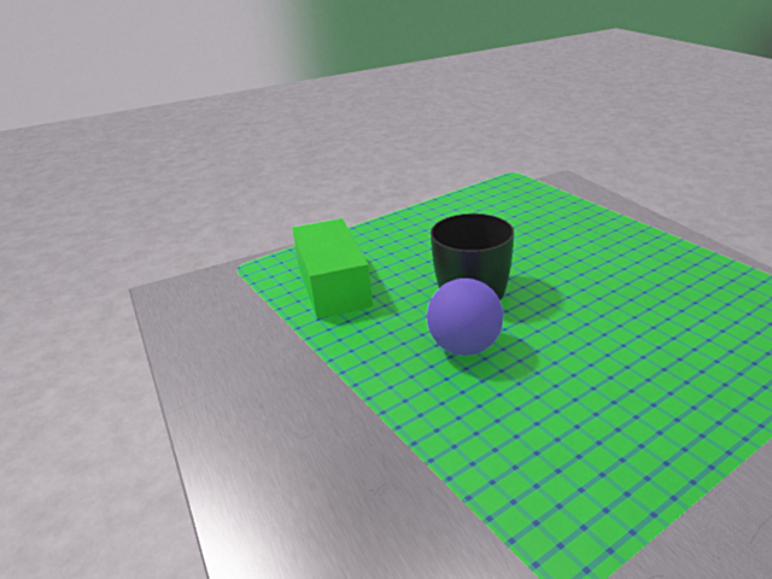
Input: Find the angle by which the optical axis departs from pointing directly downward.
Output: ~58°.
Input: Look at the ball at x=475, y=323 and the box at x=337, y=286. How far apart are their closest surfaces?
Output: ~3 in.
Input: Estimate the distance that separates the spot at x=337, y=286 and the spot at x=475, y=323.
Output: ~6 in.
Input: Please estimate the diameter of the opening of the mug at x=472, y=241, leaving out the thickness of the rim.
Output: ~3 in.
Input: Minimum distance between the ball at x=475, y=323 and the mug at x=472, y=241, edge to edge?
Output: ~1 in.
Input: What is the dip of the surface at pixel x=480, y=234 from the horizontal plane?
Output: ~87°.
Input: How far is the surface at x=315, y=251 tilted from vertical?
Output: ~90°.
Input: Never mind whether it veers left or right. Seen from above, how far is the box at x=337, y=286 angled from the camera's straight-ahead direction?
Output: ~13°.
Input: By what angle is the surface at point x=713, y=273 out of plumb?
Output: ~90°.
